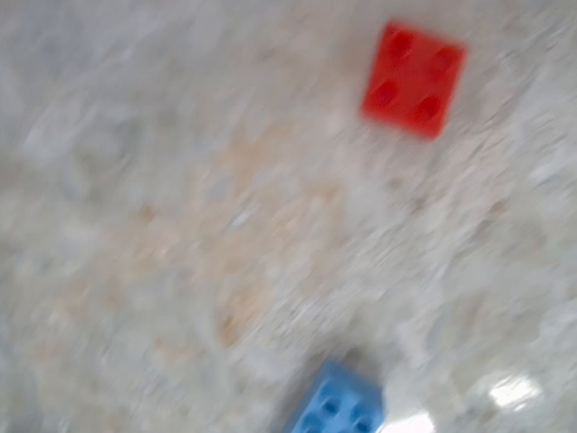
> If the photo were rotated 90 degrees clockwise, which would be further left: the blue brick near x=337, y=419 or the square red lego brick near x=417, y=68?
the blue brick
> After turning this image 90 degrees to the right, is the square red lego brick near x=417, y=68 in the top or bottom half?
bottom
